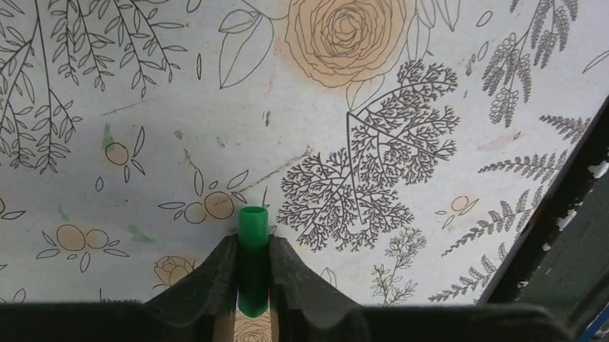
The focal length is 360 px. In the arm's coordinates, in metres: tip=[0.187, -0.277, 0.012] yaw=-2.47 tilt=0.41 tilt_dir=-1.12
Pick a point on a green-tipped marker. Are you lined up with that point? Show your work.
Green-tipped marker: pixel (254, 264)
Where the gripper would land: (257, 244)
Offset right in the image: about -0.002 m
Offset up in the image: about 0.000 m
Image right, in the arm's axes = (cos(yaw), sin(yaw)) = (cos(-2.47), sin(-2.47)) = (-0.783, -0.622)
Image up, in the arm's axes = (-sin(yaw), cos(yaw)) = (0.622, -0.783)
Move = offset right * image right + offset up * image up = -0.002 * (-0.783, -0.622) + 0.000 * (0.622, -0.783) = (0.002, 0.001) m
New position = tip + move = (0.187, -0.277) + (0.002, 0.001) = (0.189, -0.276) m
Length of the move = sqrt(0.002^2 + 0.001^2) = 0.002 m
Lined up (within 0.02 m)? 0.002 < 0.02, so yes
